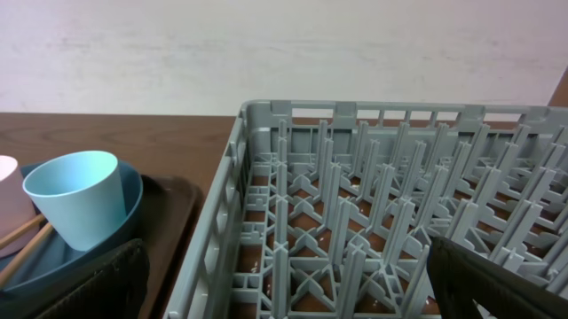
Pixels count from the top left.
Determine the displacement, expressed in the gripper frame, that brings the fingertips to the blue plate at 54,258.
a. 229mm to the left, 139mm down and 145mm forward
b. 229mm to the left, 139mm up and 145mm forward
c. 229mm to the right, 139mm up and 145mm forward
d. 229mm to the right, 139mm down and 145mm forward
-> a.
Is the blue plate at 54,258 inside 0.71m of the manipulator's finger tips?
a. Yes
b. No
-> a.
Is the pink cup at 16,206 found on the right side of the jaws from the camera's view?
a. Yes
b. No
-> b.
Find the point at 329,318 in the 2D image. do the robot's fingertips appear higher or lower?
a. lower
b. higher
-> b.
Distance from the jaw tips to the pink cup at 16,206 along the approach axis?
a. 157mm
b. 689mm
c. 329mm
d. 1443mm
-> a.
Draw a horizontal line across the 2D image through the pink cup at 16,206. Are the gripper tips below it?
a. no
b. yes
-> b.
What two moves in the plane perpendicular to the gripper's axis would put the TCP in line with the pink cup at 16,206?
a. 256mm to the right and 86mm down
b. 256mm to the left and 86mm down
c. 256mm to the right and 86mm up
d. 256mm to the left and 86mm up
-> b.
